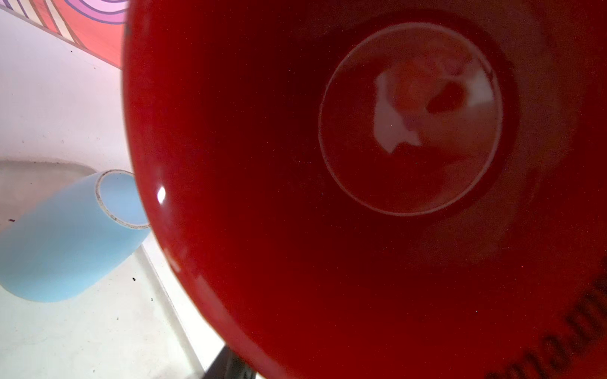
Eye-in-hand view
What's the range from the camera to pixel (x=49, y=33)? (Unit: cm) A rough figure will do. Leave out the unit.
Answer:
39
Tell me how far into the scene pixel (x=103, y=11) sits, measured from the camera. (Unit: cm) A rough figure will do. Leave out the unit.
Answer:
43
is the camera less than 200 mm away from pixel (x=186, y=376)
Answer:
No
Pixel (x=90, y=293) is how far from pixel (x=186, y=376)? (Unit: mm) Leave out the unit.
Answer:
137
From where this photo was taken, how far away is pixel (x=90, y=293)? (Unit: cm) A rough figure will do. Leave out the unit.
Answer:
26
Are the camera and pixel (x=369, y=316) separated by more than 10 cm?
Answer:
No
